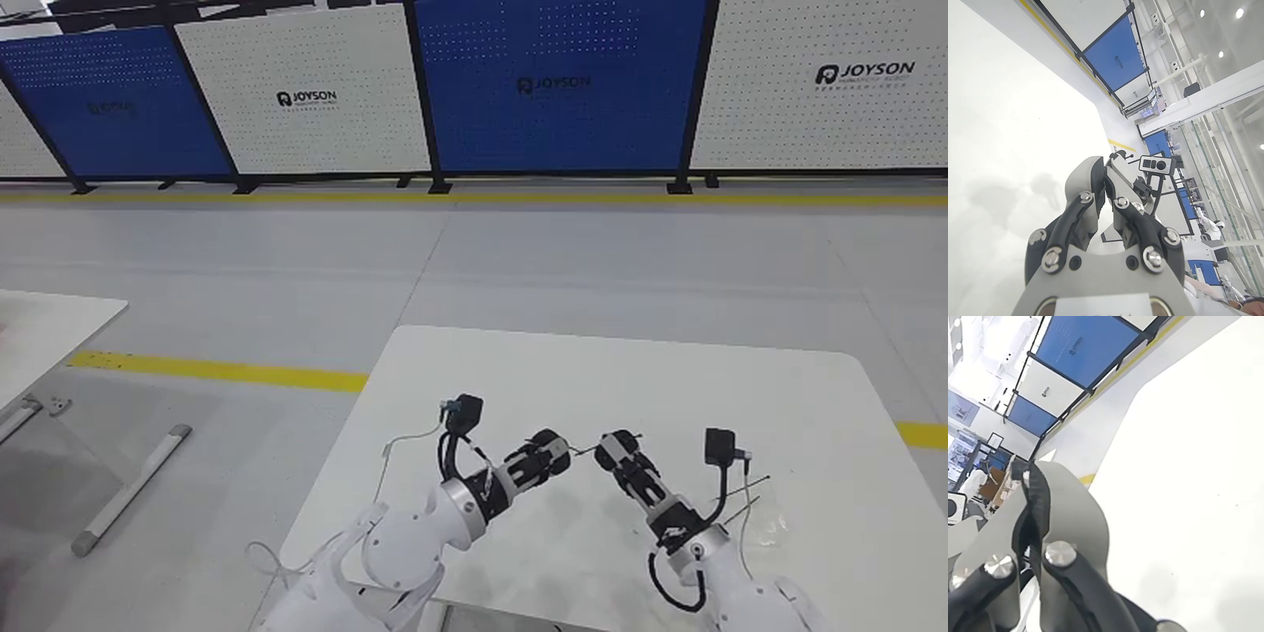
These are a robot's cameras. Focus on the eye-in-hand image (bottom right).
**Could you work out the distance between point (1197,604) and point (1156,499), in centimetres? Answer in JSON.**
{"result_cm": 16.7}

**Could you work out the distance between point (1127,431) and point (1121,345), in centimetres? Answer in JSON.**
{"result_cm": 301.7}

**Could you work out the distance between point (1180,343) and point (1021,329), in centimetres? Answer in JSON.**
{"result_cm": 444.3}

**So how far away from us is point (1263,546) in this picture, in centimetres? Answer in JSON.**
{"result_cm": 27.2}

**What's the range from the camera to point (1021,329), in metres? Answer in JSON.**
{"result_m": 5.833}

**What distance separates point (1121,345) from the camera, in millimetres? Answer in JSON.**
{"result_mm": 3390}

